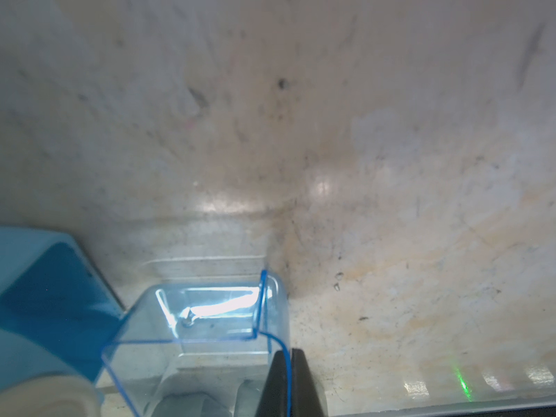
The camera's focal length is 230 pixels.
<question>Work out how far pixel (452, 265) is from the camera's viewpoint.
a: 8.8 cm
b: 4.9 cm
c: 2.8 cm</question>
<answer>a: 8.8 cm</answer>
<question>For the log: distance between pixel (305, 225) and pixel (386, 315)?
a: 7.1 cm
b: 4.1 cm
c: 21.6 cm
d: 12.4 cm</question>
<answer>a: 7.1 cm</answer>
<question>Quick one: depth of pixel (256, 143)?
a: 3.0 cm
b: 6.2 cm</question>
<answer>b: 6.2 cm</answer>
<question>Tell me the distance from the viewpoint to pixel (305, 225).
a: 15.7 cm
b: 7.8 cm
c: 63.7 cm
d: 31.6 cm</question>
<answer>b: 7.8 cm</answer>
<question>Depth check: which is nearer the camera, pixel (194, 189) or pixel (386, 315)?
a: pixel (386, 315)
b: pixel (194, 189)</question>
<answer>b: pixel (194, 189)</answer>
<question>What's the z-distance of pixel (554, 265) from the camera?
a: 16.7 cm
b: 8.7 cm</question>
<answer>b: 8.7 cm</answer>
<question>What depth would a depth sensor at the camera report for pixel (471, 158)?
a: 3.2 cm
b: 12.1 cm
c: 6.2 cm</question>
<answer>c: 6.2 cm</answer>
